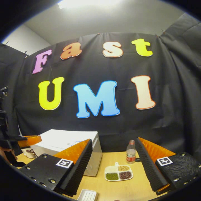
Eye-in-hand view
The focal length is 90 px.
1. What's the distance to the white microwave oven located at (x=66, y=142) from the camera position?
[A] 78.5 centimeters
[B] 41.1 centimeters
[B] 41.1 centimeters
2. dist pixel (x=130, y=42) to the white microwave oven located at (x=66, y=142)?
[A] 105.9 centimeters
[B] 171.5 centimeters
[A] 105.9 centimeters
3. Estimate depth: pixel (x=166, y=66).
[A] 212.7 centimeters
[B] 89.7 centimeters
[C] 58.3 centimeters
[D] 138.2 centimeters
[C] 58.3 centimeters
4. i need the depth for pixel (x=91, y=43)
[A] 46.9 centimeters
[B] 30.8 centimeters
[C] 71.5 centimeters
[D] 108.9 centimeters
[C] 71.5 centimeters
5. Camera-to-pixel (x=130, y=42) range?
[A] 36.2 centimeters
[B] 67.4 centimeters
[B] 67.4 centimeters
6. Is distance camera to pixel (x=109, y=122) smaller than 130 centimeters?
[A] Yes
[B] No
[A] Yes
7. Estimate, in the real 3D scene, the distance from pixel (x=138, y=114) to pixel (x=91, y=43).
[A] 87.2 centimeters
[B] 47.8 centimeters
[A] 87.2 centimeters
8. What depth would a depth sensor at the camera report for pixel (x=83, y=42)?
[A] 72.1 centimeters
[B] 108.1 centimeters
[A] 72.1 centimeters
